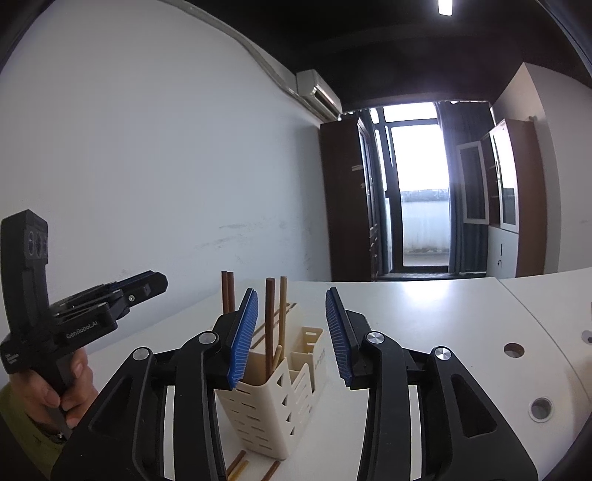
> i need the depth for the spot at (239, 188)
Answer in millimetres.
Its depth is about 1158 mm.
> What is the depth value of the spot at (171, 295)? Answer in millimetres.
Depth: 774 mm.
> Which is further off, the spot at (335, 212) or the spot at (228, 159)?
The spot at (335, 212) lies farther out.
> Distance from camera to the spot at (458, 141): does it exceed 5000 mm?
No.
> Which is nearest the camera out of the spot at (310, 310) and the spot at (346, 432)?
The spot at (346, 432), it seems.
